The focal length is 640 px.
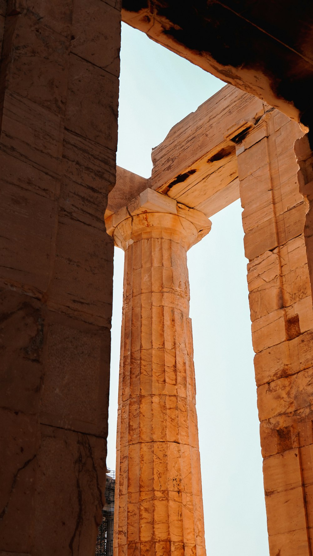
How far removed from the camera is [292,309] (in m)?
9.32

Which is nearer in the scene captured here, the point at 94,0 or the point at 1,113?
the point at 1,113

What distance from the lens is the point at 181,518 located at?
11227 millimetres

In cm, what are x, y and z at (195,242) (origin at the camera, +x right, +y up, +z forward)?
(92, 85, 1530)

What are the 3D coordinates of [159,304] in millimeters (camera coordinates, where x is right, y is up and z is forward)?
(56, -555, 13344)

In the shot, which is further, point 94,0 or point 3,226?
point 94,0

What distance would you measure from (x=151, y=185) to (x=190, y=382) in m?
4.57

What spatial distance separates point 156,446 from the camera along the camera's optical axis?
11812 mm

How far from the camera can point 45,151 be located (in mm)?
3678

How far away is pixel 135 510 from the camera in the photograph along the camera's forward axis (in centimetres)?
1137

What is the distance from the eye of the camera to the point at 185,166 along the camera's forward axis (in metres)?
13.4

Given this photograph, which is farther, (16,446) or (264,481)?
(264,481)

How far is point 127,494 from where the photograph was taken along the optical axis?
11.6m

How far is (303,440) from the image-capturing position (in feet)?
27.2

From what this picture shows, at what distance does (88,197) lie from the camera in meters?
3.83

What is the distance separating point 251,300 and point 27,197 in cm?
698

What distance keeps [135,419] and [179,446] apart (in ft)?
3.28

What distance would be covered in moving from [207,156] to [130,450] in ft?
19.7

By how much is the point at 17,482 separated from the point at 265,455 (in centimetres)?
650

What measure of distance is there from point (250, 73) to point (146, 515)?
8.00 meters

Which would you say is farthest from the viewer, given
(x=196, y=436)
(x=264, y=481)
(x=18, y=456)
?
(x=196, y=436)

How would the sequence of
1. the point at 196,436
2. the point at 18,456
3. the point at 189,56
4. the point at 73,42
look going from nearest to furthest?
the point at 18,456 < the point at 73,42 < the point at 189,56 < the point at 196,436

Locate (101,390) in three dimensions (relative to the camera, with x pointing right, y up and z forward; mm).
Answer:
(-292, -603, 3422)
